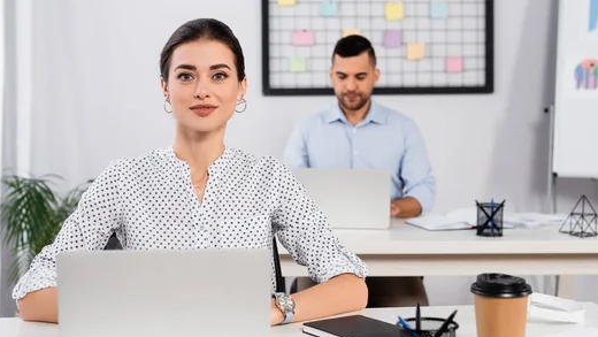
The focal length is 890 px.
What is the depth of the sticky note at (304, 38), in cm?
411.3
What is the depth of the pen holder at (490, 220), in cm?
274.6
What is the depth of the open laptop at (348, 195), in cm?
277.3
